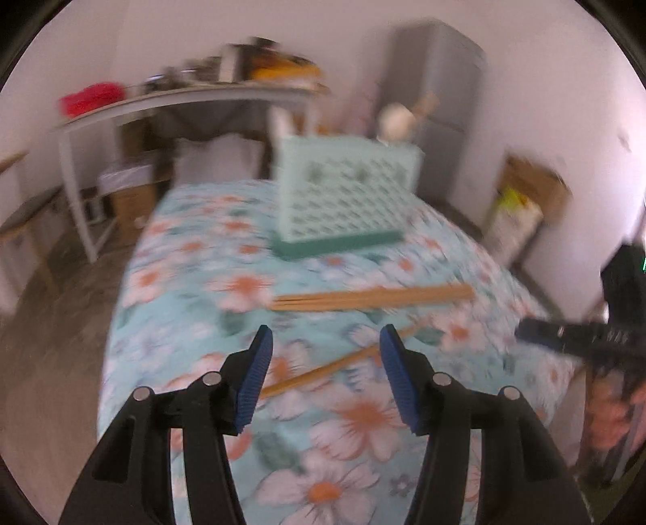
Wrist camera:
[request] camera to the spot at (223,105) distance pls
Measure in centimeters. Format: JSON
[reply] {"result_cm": 135}
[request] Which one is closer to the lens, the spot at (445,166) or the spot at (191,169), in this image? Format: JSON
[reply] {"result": "spot at (191,169)"}
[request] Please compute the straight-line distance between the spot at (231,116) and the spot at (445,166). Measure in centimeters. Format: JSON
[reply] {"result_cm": 175}
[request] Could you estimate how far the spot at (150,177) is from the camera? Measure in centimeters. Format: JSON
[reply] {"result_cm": 86}
